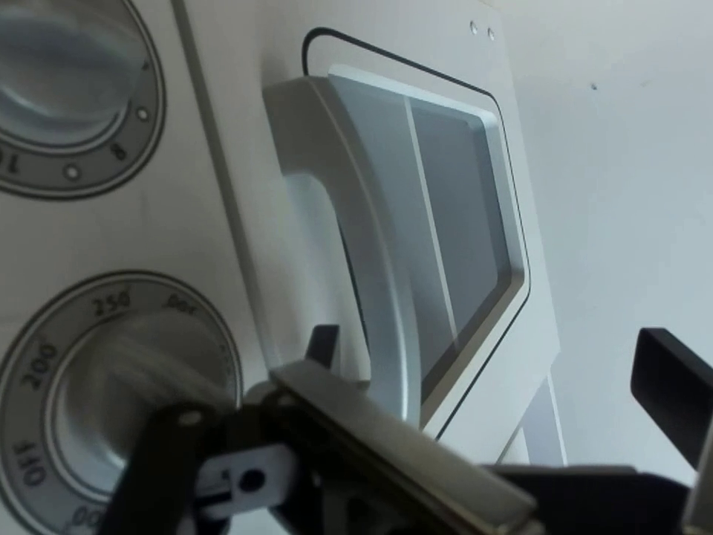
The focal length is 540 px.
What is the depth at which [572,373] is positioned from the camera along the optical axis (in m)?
0.477

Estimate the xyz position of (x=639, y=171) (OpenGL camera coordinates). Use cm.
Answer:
(22.0, 7.5, -41.2)

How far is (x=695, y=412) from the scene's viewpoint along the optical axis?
0.422ft

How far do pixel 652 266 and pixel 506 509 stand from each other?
41.4 cm

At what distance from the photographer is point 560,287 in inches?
18.33

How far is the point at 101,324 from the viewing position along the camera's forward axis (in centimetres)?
11.9

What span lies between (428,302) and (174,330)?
0.179 m

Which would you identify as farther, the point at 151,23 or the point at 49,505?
the point at 151,23

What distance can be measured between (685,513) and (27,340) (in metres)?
0.115

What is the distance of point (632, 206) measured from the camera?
0.420m

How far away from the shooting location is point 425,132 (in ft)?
0.955

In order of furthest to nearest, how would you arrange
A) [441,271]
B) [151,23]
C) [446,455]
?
[441,271]
[151,23]
[446,455]

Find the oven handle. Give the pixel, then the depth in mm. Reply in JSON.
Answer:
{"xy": [377, 245], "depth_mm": 162}

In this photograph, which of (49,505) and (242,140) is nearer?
(49,505)

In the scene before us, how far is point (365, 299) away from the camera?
168mm

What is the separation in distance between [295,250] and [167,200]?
4.4 centimetres

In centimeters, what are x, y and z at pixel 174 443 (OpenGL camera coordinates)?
(-3.1, -3.0, -9.6)

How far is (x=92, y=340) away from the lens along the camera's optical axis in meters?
0.116
